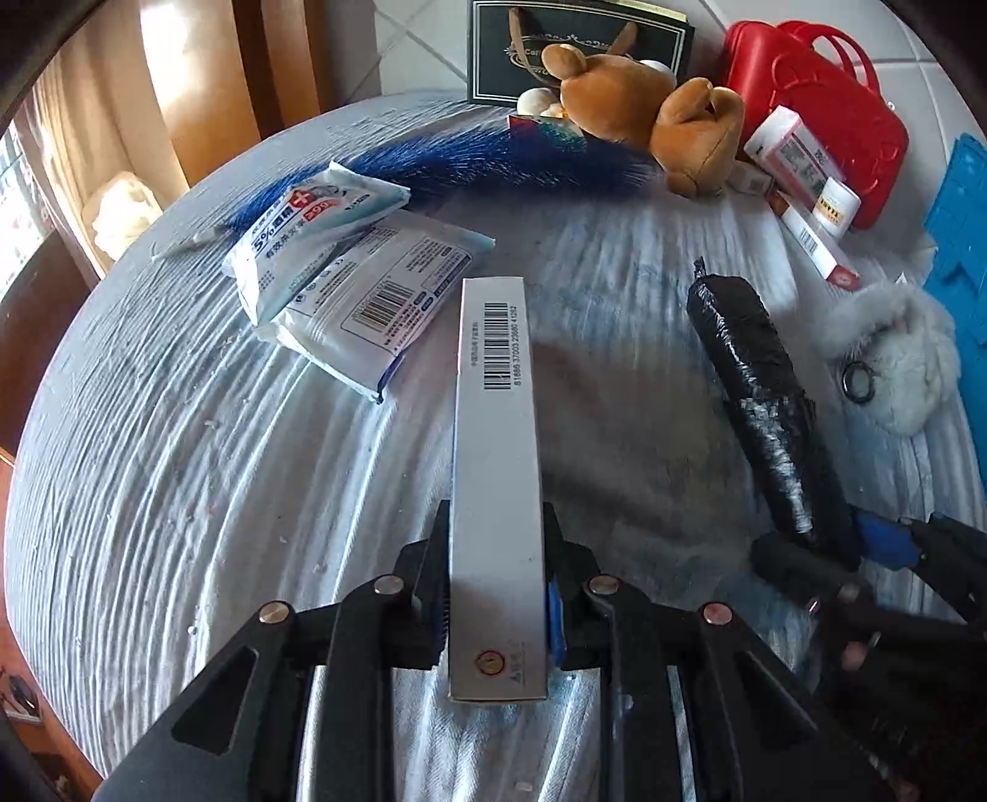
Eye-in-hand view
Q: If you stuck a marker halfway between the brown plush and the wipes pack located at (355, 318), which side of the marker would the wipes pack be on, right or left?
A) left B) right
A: A) left
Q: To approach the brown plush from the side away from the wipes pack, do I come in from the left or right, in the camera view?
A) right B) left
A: A) right
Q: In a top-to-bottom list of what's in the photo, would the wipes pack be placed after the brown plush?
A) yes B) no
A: A) yes
